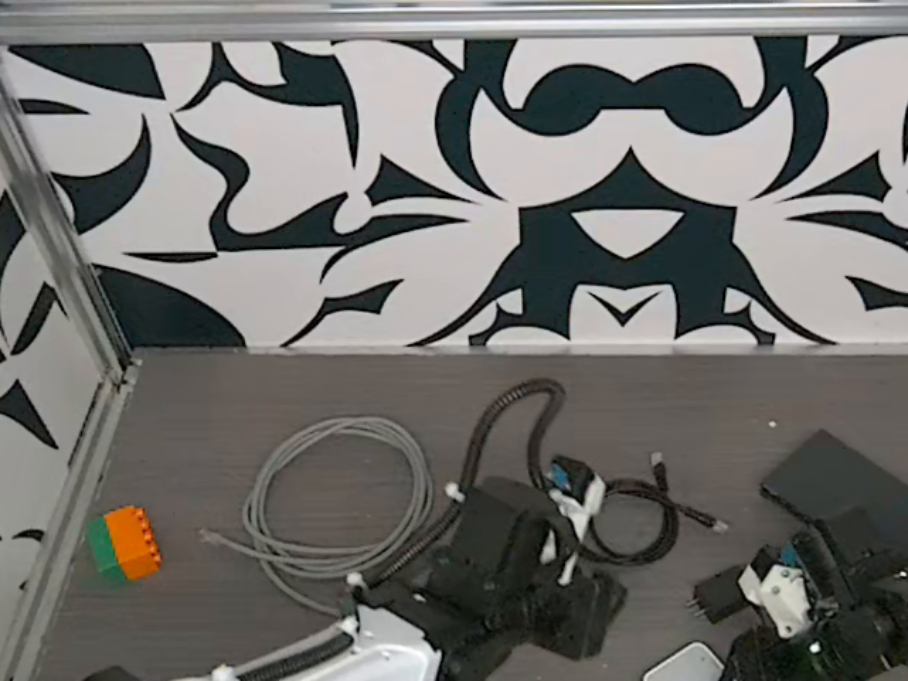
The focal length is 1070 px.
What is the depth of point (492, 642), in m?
0.701
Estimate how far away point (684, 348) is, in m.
1.292
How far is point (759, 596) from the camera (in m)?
0.919
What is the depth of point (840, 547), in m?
0.796
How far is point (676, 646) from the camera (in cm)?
97.6
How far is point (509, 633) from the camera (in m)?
0.756
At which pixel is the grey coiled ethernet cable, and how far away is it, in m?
(275, 472), 1.118 m
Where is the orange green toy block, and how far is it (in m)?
(122, 542), 1.041 m
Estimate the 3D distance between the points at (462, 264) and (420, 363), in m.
0.161
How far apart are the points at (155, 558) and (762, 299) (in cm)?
71.7
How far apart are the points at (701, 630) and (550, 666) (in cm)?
24.3
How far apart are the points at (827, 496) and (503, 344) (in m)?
0.429
